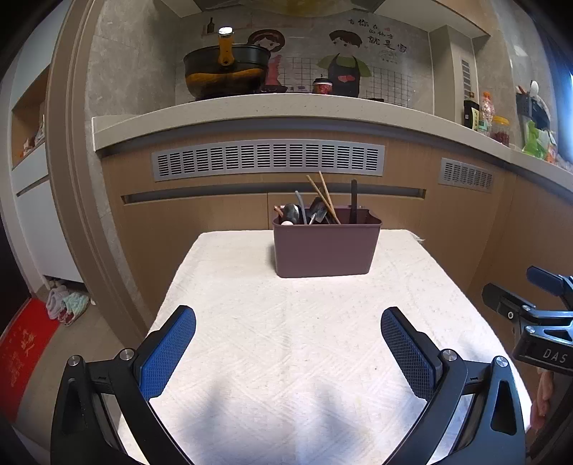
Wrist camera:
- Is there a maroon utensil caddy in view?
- Yes
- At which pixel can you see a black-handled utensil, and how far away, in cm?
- x=354, y=200, 40.6 centimetres
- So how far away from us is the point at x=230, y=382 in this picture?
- 21.3 centimetres
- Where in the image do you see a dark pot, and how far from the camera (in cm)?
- x=226, y=73, 50.5 centimetres
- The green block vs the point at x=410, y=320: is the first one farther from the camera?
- The camera can't see the green block from here.
